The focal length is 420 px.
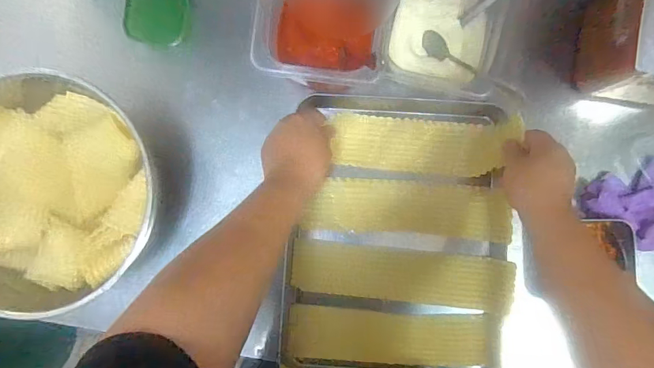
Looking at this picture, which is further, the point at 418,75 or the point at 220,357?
the point at 418,75

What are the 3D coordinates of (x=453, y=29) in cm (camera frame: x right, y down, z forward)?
(17.3, -21.1, 56.9)

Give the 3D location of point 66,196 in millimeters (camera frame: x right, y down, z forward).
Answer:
(-363, 18, 580)

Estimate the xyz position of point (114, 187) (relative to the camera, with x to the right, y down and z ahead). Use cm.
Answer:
(-29.4, 0.5, 57.6)

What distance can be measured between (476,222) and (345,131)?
22.9cm

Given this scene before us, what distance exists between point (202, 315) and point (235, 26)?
1.472 ft

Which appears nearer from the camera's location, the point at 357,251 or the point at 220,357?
the point at 220,357

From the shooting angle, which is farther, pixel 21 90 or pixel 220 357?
pixel 21 90

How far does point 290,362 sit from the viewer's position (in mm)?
571

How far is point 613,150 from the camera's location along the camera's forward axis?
1.979ft

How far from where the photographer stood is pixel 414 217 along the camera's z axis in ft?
1.991

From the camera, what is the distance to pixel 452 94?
0.580m

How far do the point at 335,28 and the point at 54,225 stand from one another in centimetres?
47.4

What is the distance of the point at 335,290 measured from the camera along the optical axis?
0.598 meters

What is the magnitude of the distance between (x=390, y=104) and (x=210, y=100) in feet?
0.884

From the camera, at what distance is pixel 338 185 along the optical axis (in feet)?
1.978

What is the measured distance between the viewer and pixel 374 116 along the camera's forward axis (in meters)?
0.607

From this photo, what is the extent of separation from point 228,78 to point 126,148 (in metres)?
0.177

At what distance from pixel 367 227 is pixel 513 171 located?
213mm

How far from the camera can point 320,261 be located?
0.597 m

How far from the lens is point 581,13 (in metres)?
0.610
